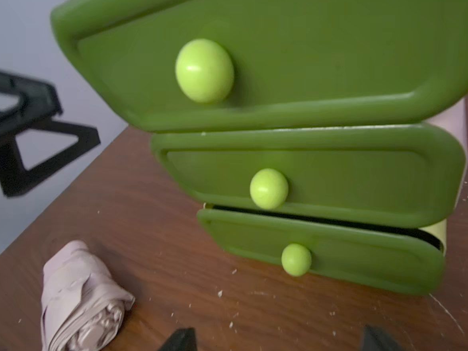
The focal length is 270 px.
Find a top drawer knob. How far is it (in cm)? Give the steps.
Pixel: (203, 61)
Edge pixels: (175, 71), (233, 71)
Size in the image = 233 - 175 = 58 px
Real size ≈ 2.5 cm
Distance = focal length × real size / size in the image = 270 × 2.5 / 58 = 11.6 cm
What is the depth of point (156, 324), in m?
0.274
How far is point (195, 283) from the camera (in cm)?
28.9
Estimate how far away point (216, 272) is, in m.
0.290
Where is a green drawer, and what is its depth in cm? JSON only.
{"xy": [383, 174], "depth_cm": 13.6}
